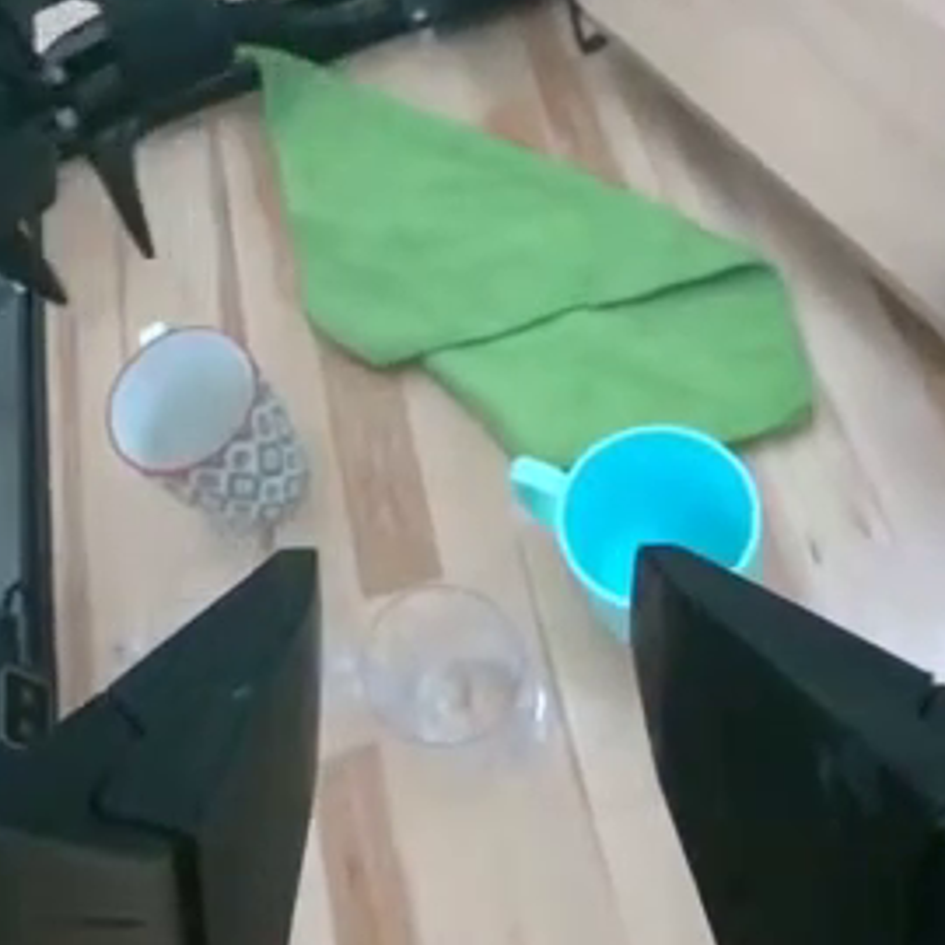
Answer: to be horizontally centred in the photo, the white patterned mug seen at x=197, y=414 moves right.
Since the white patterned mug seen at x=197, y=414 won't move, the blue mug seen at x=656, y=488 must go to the left in the image to meet it.
